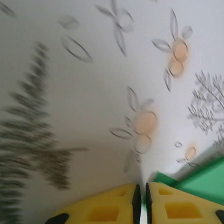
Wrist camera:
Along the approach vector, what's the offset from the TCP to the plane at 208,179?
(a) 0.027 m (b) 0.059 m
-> a
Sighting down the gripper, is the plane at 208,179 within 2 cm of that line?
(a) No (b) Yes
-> a
